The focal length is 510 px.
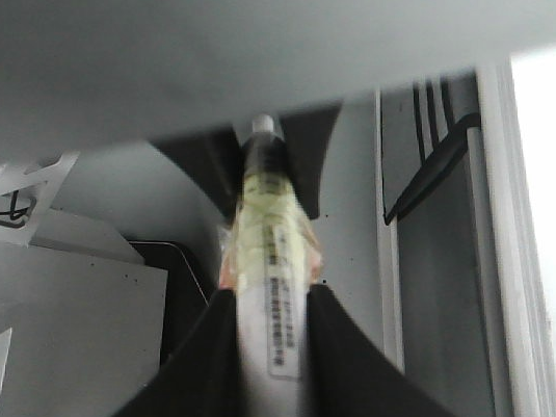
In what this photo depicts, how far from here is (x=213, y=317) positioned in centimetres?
9.9

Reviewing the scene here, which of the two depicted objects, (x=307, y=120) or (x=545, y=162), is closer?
(x=307, y=120)

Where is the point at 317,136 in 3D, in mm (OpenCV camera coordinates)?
(9, -16, 116)

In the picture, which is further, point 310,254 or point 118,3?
point 310,254

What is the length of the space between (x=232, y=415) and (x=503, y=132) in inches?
9.62

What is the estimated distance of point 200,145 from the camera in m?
0.109

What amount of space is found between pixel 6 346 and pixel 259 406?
0.502 meters

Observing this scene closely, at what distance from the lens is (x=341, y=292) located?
1.091 m

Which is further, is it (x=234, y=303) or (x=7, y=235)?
(x=7, y=235)

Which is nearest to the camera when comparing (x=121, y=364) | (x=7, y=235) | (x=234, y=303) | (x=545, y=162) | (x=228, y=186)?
(x=234, y=303)

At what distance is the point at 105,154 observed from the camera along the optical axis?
47.44 inches

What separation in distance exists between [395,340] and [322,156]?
21.71 inches

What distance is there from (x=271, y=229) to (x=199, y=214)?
106.4cm

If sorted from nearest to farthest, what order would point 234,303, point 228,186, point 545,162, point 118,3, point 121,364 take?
point 118,3 → point 234,303 → point 228,186 → point 545,162 → point 121,364

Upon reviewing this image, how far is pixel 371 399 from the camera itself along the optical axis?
73 millimetres

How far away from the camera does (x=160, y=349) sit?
86.4 centimetres

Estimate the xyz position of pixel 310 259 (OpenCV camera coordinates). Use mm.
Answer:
(7, 12, 118)

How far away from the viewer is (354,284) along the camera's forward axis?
3.598ft

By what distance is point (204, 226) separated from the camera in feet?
3.785

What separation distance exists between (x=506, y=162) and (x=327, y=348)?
22.5cm

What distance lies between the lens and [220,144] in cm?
11.8

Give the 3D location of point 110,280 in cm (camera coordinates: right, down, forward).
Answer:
(-23.2, 9.9, 71.2)

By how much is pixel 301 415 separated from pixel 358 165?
3.678ft
